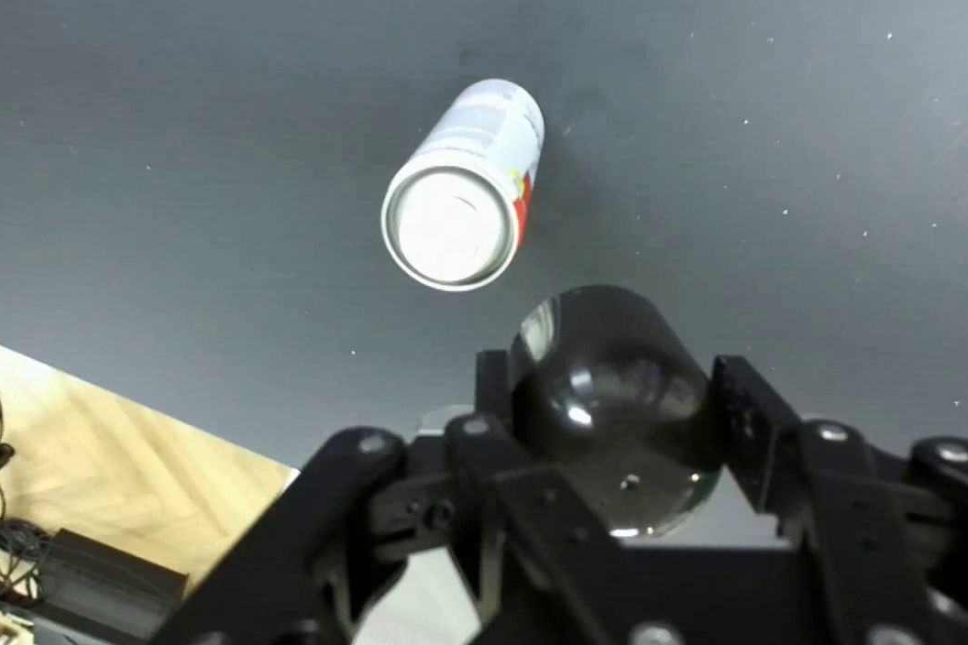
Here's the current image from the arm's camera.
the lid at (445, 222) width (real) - 4.1 centimeters
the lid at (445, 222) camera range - 24.3 centimeters
